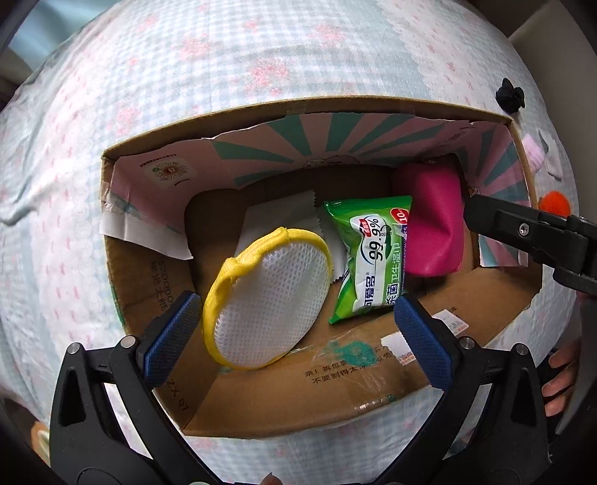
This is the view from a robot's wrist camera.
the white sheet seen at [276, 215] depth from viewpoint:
7 in.
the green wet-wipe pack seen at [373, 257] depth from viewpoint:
6 in.
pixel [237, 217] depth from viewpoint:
7 in.
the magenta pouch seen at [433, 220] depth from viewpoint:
6 in.
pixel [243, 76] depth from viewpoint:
7 in.
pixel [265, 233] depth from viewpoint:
7 in.
